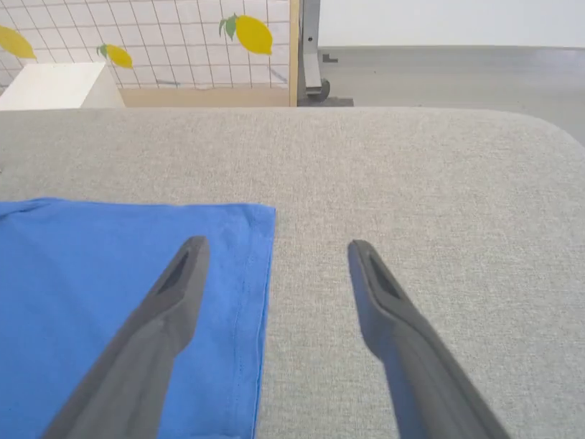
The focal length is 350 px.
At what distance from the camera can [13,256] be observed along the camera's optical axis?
271mm

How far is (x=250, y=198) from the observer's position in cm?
31.4

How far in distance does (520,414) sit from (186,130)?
0.37 meters

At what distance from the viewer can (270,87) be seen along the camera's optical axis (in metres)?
0.90

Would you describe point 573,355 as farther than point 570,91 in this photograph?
No

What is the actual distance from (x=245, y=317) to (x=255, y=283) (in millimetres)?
27

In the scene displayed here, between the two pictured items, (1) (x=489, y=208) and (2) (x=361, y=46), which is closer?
(1) (x=489, y=208)

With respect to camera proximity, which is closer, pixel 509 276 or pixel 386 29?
pixel 509 276

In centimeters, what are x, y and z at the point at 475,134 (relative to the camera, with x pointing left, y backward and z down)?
(-19.2, -38.3, -8.9)

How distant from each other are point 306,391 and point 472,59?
1.13 meters

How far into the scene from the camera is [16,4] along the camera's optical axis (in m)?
0.72

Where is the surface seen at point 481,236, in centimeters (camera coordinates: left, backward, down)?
(-15.4, -30.0, 1.4)

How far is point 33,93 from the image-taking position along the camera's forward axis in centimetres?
77.9

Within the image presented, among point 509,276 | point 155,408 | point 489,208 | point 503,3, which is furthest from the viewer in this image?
point 503,3

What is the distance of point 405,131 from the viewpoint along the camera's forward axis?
384 millimetres

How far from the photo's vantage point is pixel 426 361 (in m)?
0.07

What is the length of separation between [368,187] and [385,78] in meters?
0.79

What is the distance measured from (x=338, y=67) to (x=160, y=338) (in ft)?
3.49

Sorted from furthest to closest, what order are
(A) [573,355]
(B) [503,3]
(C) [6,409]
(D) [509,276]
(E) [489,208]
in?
1. (B) [503,3]
2. (E) [489,208]
3. (D) [509,276]
4. (A) [573,355]
5. (C) [6,409]

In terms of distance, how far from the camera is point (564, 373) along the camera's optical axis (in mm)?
241

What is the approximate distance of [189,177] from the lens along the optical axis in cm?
32.9

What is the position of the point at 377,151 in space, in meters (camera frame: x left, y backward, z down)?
(-0.085, -0.360, -0.068)

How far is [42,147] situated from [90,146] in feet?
0.18
